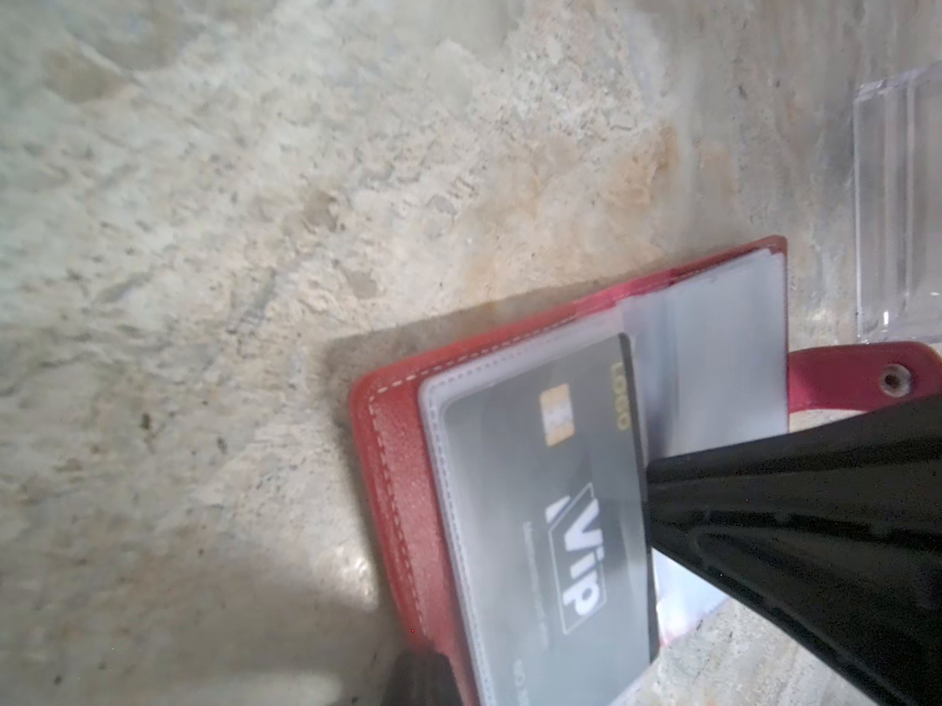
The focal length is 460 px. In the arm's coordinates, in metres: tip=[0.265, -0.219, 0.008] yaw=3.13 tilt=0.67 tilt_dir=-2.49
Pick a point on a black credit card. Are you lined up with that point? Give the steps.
Black credit card: pixel (552, 515)
Spot straight below the gripper: (405, 669)
Error right in the image ≈ 0.030 m
Error up in the image ≈ 0.028 m
Image right, in the arm's axes = (cos(yaw), sin(yaw)) = (cos(3.13), sin(3.13)) = (-1.000, 0.012)
Image up, in the arm's axes = (-sin(yaw), cos(yaw)) = (-0.012, -1.000)
Move = error right × image right + error up × image up = 0.030 × (-1.000, 0.012) + 0.028 × (-0.012, -1.000) = (-0.030, -0.028) m
Goal = tip + move = (0.265, -0.219) + (-0.030, -0.028) = (0.235, -0.247) m
Length of the move = √((-0.030)² + (-0.028)²) = 0.041 m
Lined up (within 0.02 m)? 0.041 ≥ 0.02, so no
